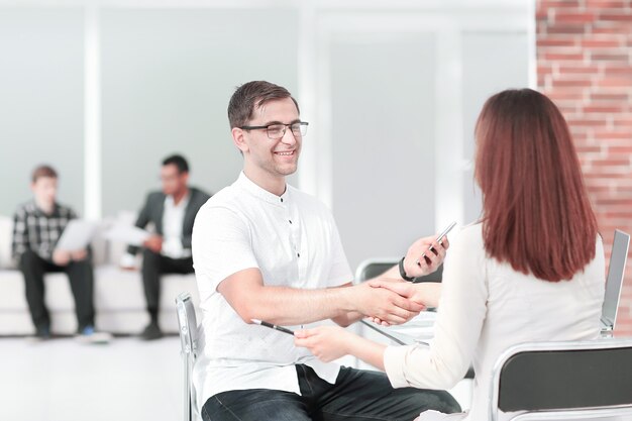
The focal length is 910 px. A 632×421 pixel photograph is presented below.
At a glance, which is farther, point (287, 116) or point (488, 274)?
point (287, 116)

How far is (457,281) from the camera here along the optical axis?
5.21 ft

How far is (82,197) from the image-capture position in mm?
7852

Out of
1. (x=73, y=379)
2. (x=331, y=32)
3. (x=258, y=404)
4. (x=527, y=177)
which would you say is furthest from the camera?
(x=331, y=32)

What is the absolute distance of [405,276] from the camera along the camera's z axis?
2.27 m

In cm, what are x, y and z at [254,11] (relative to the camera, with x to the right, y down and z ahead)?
(-53, -173, 789)

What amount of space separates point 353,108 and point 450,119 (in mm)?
796

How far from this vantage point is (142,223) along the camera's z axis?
686cm

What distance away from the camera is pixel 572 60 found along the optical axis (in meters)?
6.08

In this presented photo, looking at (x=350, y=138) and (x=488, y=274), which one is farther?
(x=350, y=138)

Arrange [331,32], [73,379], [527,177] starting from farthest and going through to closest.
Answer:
[331,32] → [73,379] → [527,177]

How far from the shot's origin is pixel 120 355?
5.86 m

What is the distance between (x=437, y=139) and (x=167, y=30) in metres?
2.54

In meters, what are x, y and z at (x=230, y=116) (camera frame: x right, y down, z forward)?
(-0.22, -0.24, 2.35)

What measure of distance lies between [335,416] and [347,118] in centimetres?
529

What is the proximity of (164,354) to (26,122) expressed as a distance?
2.97 m

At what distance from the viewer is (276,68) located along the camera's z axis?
789 centimetres

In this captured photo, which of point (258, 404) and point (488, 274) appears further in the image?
point (258, 404)

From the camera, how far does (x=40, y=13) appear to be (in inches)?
307

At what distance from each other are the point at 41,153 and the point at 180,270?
1.97 m

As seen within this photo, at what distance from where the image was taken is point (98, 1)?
25.1 feet

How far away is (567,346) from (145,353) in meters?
4.67

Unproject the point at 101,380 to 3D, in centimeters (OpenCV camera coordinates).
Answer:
(-120, 95, 505)
